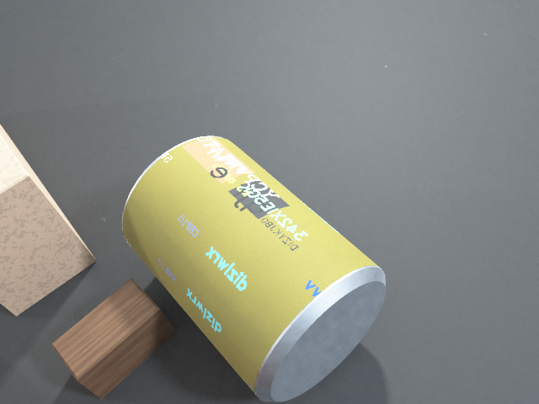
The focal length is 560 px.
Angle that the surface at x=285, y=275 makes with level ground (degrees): 4
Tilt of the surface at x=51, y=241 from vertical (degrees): 0
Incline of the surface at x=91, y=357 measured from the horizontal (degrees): 1
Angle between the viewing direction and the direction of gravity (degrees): 36
